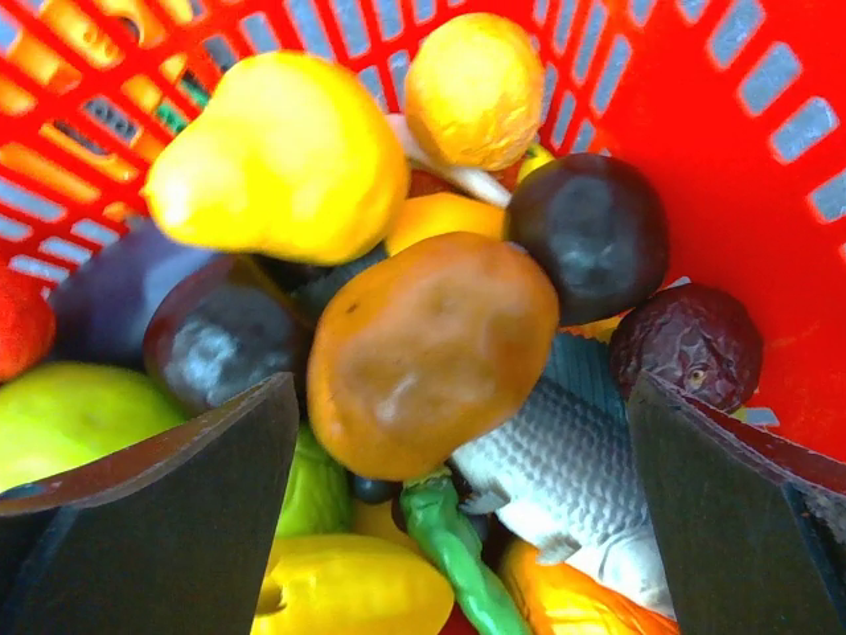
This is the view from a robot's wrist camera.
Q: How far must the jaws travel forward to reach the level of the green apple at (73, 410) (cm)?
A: 0.9 centimetres.
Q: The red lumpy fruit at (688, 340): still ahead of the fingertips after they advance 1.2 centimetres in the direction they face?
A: Yes
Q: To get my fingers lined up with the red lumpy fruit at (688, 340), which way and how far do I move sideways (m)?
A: Just about 0.073 metres right.
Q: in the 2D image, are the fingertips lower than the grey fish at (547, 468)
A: No.
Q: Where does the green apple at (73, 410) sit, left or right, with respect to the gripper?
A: Going by the photo, left.
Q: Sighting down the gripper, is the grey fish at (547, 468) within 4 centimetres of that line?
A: No
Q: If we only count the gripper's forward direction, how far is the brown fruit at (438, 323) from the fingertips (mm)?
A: Something like 17 millimetres.
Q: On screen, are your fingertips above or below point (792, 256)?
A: The fingertips appear below point (792, 256) in the image.
